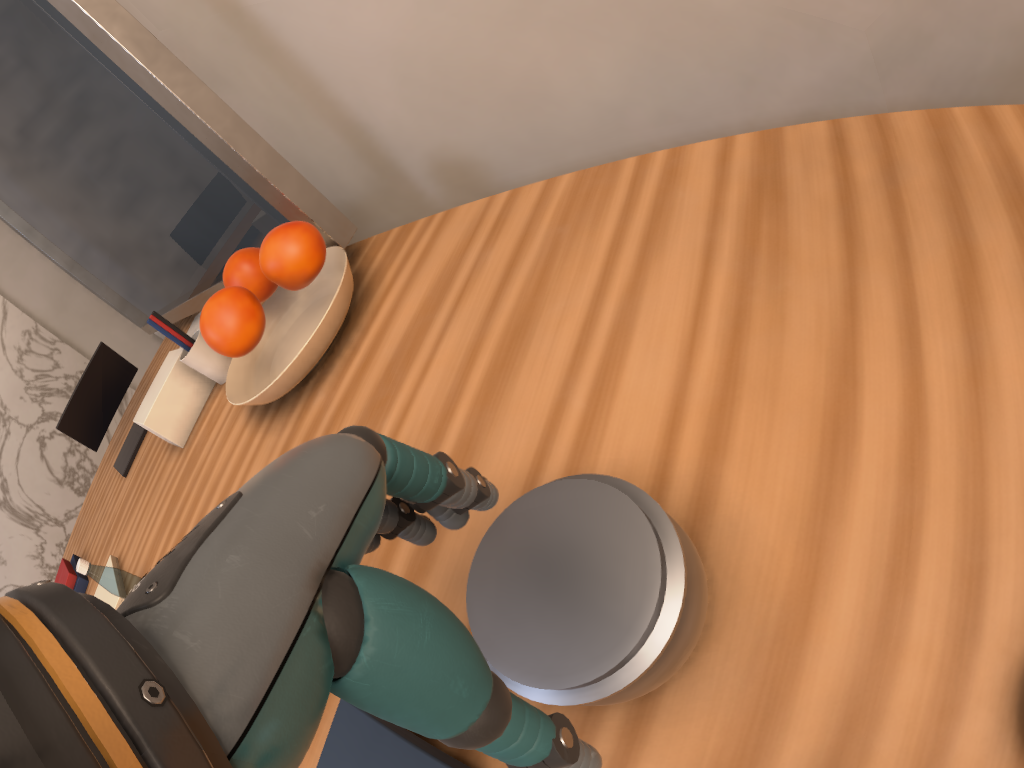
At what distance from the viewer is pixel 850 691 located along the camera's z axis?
0.18 metres

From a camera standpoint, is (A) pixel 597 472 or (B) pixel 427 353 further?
(B) pixel 427 353

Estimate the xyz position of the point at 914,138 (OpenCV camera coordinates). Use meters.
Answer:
(0.323, -0.197, 0.298)

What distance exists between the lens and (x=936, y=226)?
0.849 ft

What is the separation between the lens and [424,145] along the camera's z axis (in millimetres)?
698

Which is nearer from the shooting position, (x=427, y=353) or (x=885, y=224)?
(x=885, y=224)

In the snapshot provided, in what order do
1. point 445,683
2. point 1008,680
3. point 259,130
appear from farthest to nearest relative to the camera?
point 259,130 > point 1008,680 > point 445,683

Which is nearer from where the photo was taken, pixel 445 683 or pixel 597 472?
pixel 445 683

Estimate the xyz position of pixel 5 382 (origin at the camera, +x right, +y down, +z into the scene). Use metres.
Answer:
(-2.276, -0.007, 1.557)

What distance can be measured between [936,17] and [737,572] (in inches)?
20.88

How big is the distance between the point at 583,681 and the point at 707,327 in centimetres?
23.9

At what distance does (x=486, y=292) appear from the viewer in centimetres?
49.9

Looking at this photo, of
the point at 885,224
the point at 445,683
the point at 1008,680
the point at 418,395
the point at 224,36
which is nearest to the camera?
the point at 445,683

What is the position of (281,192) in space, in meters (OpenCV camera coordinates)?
(-0.312, -0.259, 0.627)

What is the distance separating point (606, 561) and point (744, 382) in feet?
0.50

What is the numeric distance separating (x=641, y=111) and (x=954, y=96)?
0.37 m

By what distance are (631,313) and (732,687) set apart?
0.26 meters

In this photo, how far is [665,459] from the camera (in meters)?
0.30

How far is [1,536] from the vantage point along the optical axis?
1486 mm

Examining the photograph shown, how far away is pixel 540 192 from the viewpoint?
54.7 centimetres

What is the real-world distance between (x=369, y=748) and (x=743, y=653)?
23.4 centimetres

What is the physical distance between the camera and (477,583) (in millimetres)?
243

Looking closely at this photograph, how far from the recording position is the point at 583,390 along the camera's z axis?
367 mm
